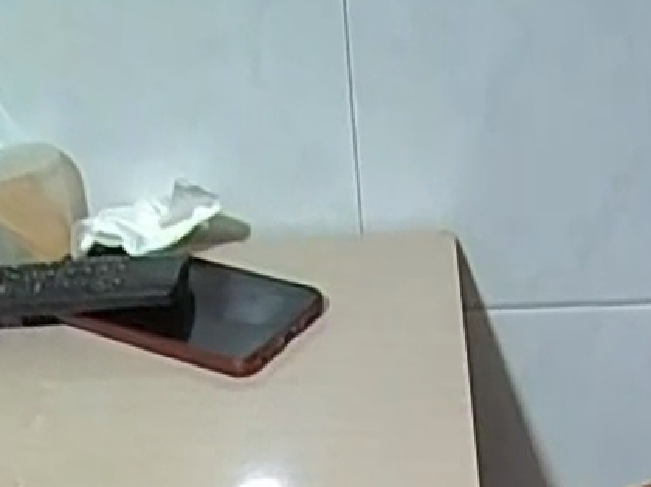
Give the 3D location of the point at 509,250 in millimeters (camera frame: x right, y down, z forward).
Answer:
(114, 4, 705)

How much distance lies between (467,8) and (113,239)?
236 mm

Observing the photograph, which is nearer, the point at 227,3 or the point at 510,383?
the point at 227,3

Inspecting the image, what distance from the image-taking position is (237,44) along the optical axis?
630mm

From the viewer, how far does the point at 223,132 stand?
684 millimetres

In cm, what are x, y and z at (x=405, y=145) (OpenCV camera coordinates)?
(4.6, -5.7, 66.1)

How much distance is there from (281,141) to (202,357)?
0.156 m

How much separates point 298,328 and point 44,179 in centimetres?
18.4

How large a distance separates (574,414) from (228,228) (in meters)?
0.253

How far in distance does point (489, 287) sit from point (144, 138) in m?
0.232

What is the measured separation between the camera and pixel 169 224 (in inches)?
26.09

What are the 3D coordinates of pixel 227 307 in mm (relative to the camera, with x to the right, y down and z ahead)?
(-54, 35, 633)

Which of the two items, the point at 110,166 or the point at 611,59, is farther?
the point at 110,166

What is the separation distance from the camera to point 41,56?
686mm

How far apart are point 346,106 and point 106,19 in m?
0.146

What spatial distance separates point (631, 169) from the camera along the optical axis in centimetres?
68.0

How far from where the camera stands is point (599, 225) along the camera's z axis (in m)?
0.698

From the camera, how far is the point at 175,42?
64.4 cm

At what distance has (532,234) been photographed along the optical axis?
70.1 centimetres

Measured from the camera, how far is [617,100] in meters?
0.655
